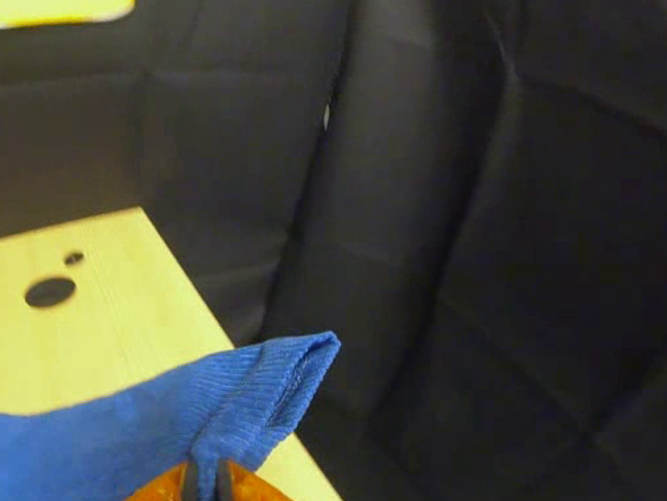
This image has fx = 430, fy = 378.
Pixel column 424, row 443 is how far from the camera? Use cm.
62.7 centimeters from the camera.

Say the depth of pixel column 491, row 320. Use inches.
Roughly 21.3 inches.

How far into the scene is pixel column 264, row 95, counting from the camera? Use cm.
53.8 centimeters from the camera.

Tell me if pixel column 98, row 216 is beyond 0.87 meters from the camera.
No.

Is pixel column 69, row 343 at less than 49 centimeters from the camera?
Yes.

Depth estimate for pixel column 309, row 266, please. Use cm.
Approximately 70.9 centimeters.

